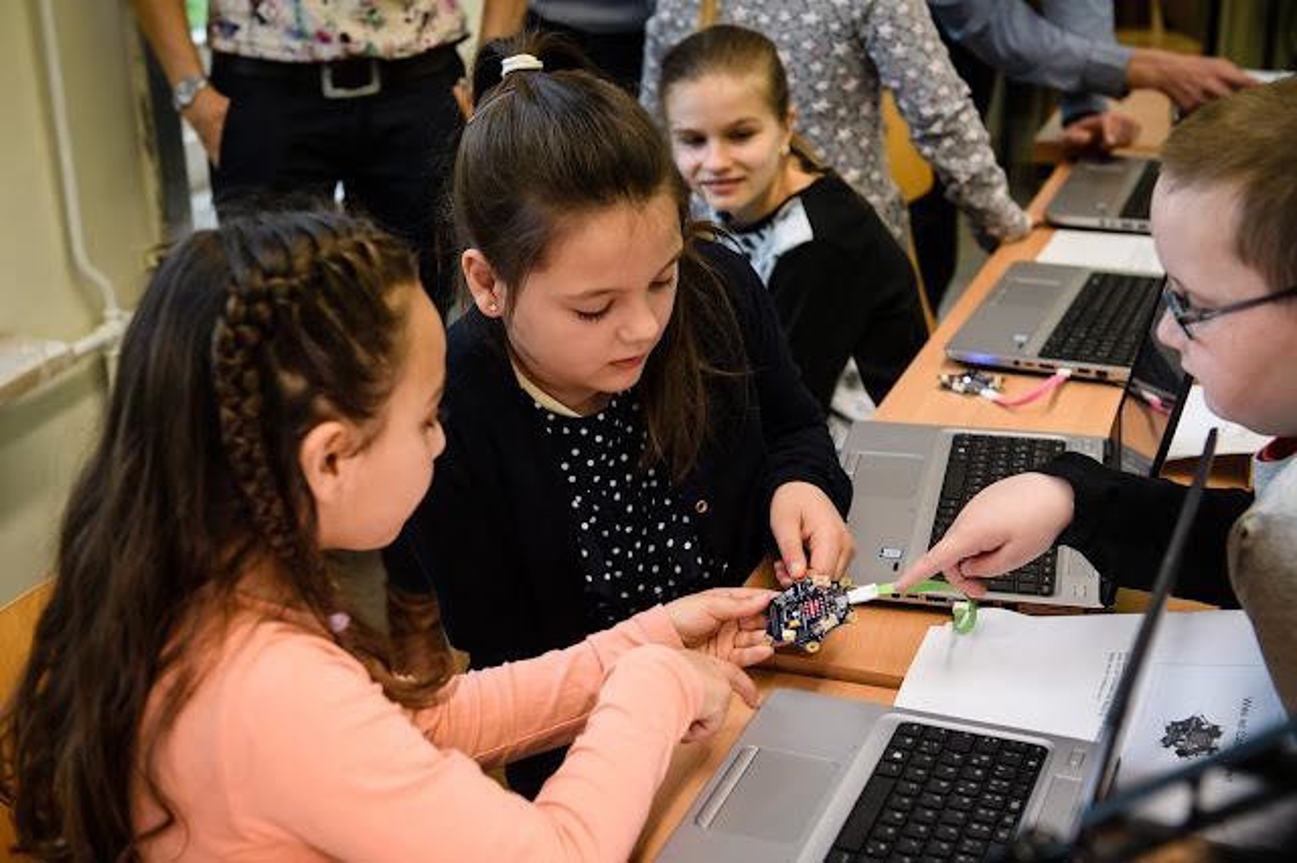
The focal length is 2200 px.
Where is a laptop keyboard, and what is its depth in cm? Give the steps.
Position in the image: (977, 477)
Endpoints: (977, 434), (1026, 592)
Apparent size = sqrt((1026 - 977)**2 + (592 - 434)**2) = 165 px
Real size ~ 14.9 cm
Distance = focal length * real size / apparent size = 2200 * 14.9 / 165 = 198.7 cm
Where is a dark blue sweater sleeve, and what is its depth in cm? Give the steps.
Position in the image: (781, 389)
Endpoints: (718, 246), (844, 513)
Apparent size = sqrt((844 - 718)**2 + (513 - 246)**2) = 295 px
Real size ~ 26.6 cm
Distance = focal length * real size / apparent size = 2200 * 26.6 / 295 = 198.4 cm
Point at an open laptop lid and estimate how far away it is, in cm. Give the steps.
Position in the image: (1146, 637)
Endpoints: (1073, 839), (1214, 430)
Apparent size = sqrt((1214 - 1073)**2 + (839 - 430)**2) = 433 px
Real size ~ 23.8 cm
Distance = focal length * real size / apparent size = 2200 * 23.8 / 433 = 120.9 cm
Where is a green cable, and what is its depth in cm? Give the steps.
Position in the image: (941, 586)
Endpoints: (880, 584), (975, 616)
Apparent size = sqrt((975 - 880)**2 + (616 - 584)**2) = 100 px
Real size ~ 7.9 cm
Distance = focal length * real size / apparent size = 2200 * 7.9 / 100 = 173.8 cm
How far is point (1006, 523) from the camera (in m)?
1.707
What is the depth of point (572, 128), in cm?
175.6
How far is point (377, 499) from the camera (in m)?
1.502
